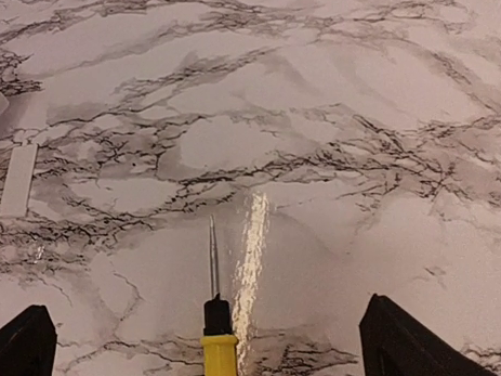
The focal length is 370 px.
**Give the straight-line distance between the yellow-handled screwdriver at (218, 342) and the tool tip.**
8.3 cm

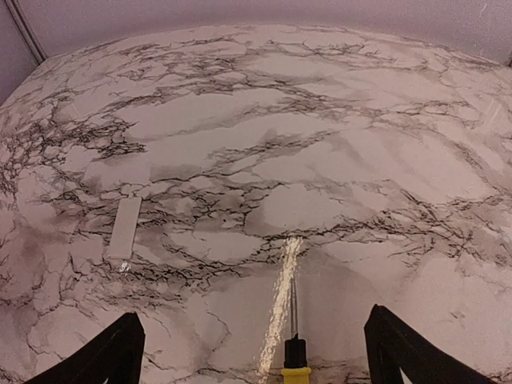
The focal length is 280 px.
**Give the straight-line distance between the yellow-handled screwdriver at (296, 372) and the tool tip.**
7.5 cm

